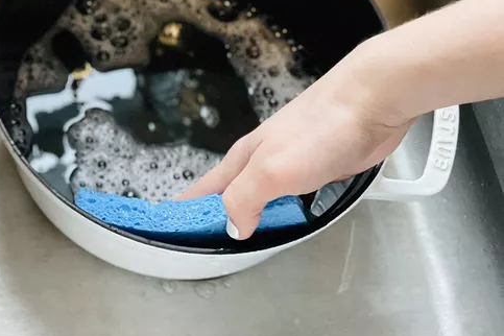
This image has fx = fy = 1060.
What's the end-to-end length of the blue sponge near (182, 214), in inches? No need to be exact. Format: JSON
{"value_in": 5}
